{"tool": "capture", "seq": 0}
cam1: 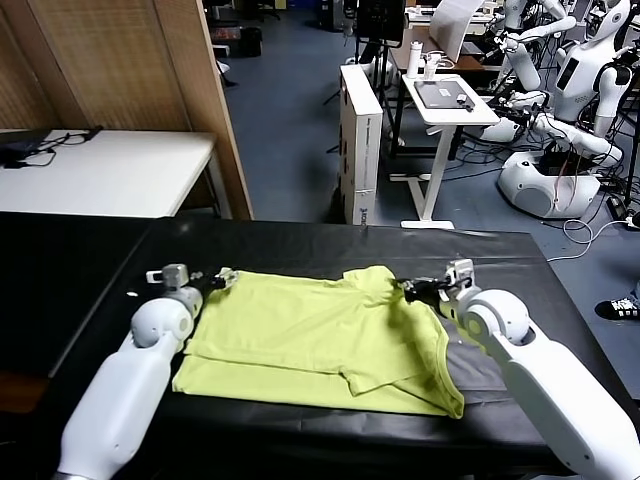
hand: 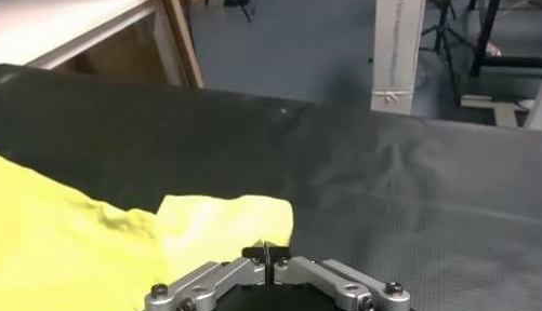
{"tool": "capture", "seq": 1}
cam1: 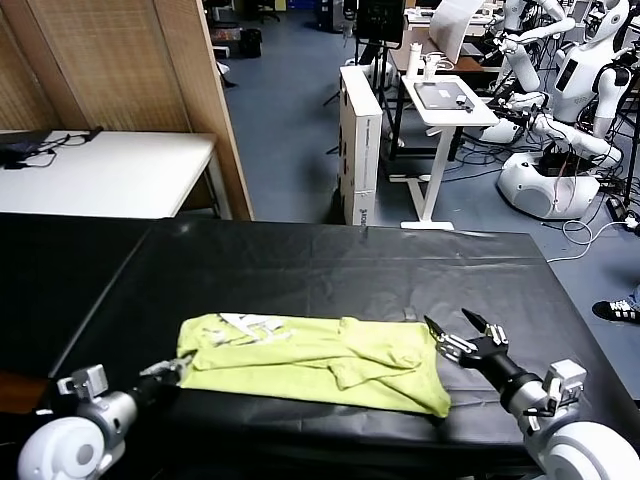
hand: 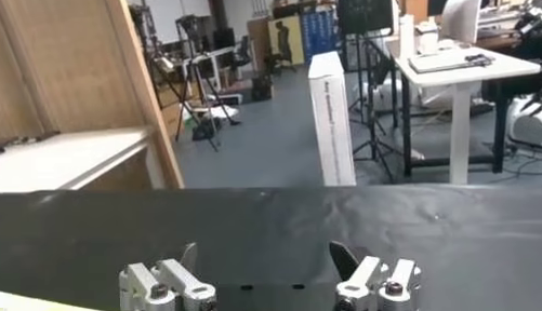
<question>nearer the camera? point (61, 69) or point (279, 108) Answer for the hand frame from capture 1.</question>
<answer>point (61, 69)</answer>
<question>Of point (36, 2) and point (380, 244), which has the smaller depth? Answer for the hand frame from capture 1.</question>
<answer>point (380, 244)</answer>
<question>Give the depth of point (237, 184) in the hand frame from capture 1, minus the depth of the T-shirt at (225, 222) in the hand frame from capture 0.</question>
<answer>2.47 metres</answer>
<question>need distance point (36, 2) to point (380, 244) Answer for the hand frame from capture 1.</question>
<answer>1.79 metres</answer>
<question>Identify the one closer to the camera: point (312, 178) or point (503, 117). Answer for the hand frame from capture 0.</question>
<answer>point (312, 178)</answer>
